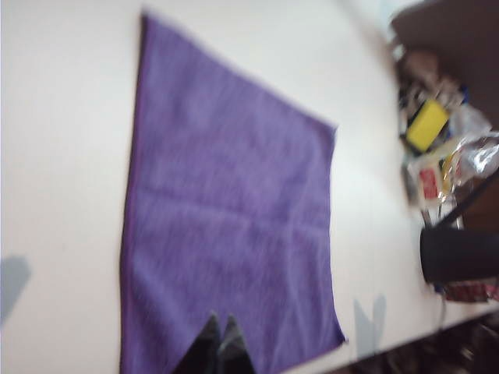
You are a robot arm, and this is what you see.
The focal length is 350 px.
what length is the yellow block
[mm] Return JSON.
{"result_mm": 115}
